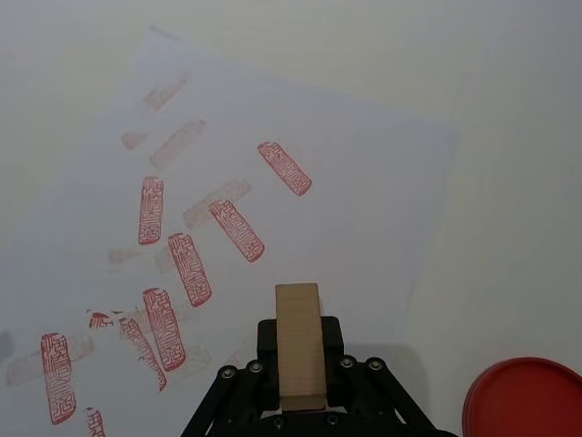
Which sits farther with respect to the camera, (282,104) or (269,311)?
(282,104)

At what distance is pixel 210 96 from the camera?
0.796 ft

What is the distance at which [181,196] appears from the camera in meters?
0.222

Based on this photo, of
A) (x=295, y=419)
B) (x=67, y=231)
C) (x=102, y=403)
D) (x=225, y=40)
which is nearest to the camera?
(x=295, y=419)

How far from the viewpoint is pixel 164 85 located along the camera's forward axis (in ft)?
0.810

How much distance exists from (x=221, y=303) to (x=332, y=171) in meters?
0.092

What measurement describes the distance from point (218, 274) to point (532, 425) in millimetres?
156

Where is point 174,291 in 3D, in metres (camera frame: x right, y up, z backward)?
(-0.060, -0.038, -0.204)

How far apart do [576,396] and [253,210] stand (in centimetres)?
17.0

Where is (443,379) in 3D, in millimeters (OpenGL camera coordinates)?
(71, -75, -184)

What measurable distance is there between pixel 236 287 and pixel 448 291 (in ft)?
0.347

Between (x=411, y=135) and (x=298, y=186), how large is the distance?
70 mm

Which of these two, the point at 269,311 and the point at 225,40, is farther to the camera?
the point at 225,40

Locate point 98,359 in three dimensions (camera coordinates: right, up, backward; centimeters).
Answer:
(-9.5, -7.0, -19.5)

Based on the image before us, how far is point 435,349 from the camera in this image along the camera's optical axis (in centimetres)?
18.9

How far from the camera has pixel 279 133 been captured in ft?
0.761

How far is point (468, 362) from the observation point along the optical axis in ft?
0.610

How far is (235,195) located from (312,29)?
0.122 meters

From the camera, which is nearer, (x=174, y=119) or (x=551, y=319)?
(x=551, y=319)

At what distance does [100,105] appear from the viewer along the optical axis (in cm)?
24.4

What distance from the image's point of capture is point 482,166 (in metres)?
0.218

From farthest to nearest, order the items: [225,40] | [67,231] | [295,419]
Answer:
[225,40], [67,231], [295,419]

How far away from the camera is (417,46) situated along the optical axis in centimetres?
24.7
